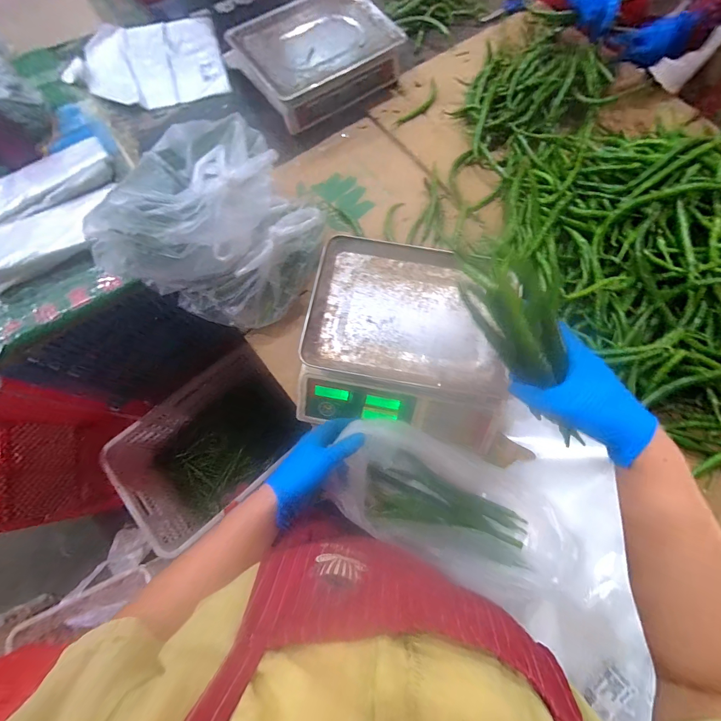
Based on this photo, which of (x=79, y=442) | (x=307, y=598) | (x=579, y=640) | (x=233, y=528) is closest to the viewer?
(x=307, y=598)

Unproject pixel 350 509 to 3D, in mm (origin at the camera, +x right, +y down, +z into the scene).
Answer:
(-14, 207, 467)

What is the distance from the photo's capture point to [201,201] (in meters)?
0.476

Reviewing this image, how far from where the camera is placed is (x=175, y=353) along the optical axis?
1056mm

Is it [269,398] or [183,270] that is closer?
[183,270]

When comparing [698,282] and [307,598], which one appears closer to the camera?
[307,598]

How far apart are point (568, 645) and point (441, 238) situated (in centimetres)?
72.7

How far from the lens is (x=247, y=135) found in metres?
0.541

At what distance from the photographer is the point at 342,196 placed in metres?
0.727

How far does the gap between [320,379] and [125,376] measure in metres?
0.767

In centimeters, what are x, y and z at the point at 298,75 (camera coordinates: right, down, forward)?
(-13.3, -61.1, 72.2)

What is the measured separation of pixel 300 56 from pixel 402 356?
2.335ft

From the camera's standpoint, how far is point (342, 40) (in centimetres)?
75.7

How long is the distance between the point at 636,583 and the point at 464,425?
262 millimetres

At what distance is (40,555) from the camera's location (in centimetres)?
132.0

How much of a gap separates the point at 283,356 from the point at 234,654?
0.459 meters

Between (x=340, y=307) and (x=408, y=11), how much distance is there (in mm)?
865

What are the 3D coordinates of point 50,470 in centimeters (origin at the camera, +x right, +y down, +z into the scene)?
(-119.8, 42.7, 130.4)

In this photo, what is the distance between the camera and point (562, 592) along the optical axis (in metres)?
0.529

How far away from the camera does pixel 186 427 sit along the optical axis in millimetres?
1300

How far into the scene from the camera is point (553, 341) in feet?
1.086

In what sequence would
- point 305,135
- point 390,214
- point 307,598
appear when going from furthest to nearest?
point 305,135 > point 390,214 > point 307,598

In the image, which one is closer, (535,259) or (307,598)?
(307,598)
